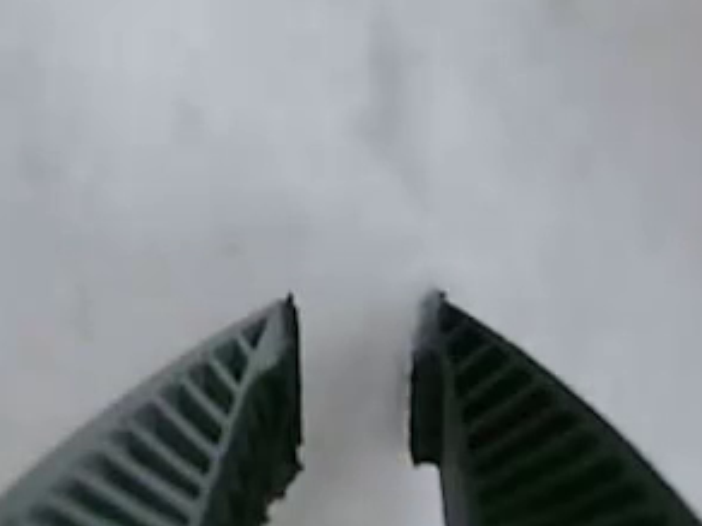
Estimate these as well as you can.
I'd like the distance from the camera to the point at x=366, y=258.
Estimated at 13.3 cm.
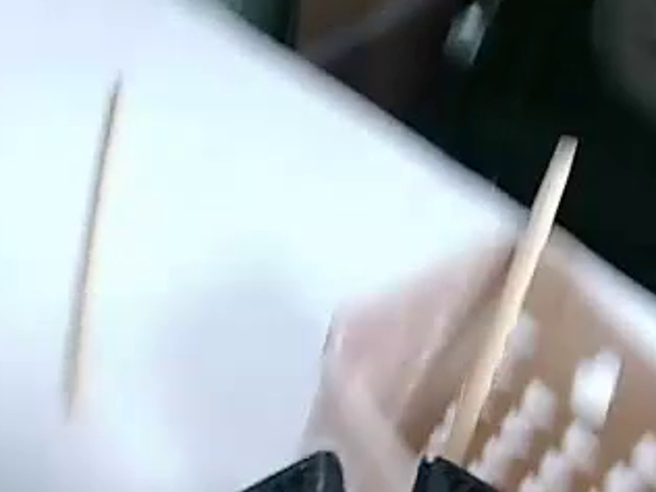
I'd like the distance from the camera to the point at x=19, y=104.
Estimated at 45.3 cm.
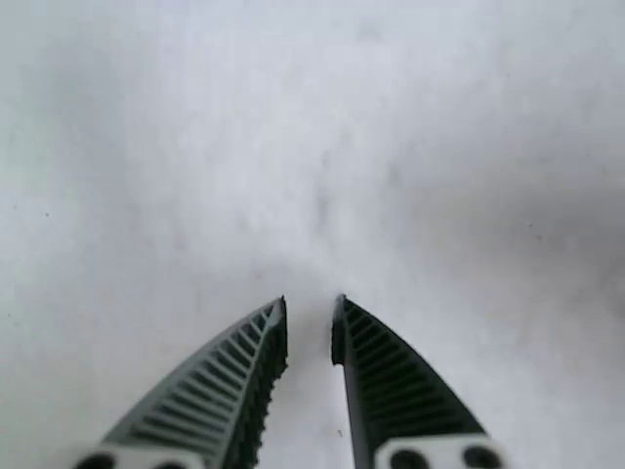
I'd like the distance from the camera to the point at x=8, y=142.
Estimated at 18.1 cm.
